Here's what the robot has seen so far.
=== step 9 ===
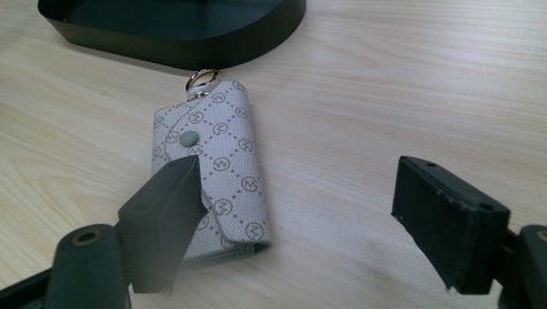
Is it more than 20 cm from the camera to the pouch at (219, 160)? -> Nope.
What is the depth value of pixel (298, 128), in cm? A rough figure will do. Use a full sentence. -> The distance between the camera and pixel (298, 128) comes out to 18 cm.
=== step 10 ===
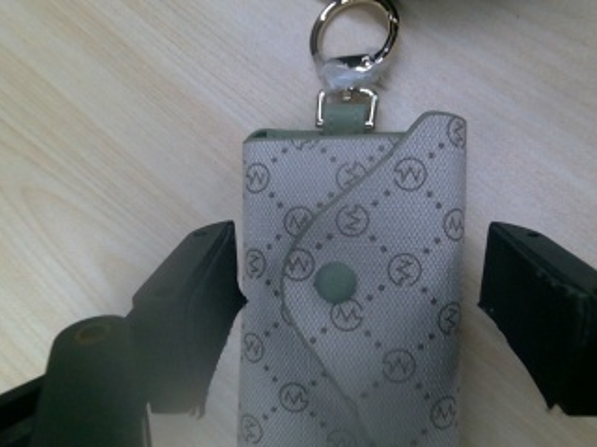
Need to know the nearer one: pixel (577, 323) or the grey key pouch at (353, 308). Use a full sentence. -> Pixel (577, 323) and the grey key pouch at (353, 308) differ in depth, and the closer of them is pixel (577, 323).
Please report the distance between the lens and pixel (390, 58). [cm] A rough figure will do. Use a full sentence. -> The distance from the camera to pixel (390, 58) is 12 cm.
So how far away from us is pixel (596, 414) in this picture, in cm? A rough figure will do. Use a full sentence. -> The estimated depth of pixel (596, 414) from the camera is 7 cm.
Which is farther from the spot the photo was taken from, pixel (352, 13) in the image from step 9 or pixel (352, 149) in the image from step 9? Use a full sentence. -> Of pixel (352, 13) in the image from step 9 and pixel (352, 149) in the image from step 9, the more distant from the viewpoint is pixel (352, 13) in the image from step 9.
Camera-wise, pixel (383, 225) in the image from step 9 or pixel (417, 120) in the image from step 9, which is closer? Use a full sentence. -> Between pixel (417, 120) in the image from step 9 and pixel (383, 225) in the image from step 9, the nearer to the camera turns out to be pixel (383, 225) in the image from step 9.
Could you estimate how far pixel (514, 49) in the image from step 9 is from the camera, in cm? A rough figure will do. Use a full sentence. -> The distance between the camera and pixel (514, 49) in the image from step 9 comes out to 18 cm.
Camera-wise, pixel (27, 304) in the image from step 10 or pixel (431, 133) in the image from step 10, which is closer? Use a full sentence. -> Of the two, pixel (27, 304) in the image from step 10 and pixel (431, 133) in the image from step 10, the one nearest the camera is pixel (431, 133) in the image from step 10.
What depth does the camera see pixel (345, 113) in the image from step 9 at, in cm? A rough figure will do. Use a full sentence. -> The range from the camera to pixel (345, 113) in the image from step 9 is 18 cm.
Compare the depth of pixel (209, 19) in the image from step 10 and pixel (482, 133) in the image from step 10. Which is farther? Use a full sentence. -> Looking at pixel (209, 19) in the image from step 10 and pixel (482, 133) in the image from step 10, the one further back is pixel (209, 19) in the image from step 10.
